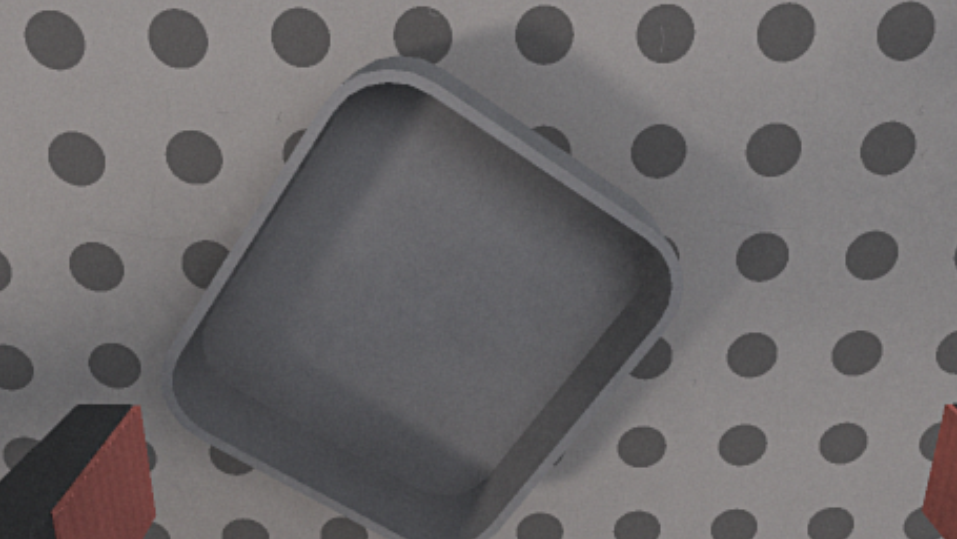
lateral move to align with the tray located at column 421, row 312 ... 3 centimetres to the left
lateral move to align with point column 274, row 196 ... 6 centimetres to the left
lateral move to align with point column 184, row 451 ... 11 centimetres to the left
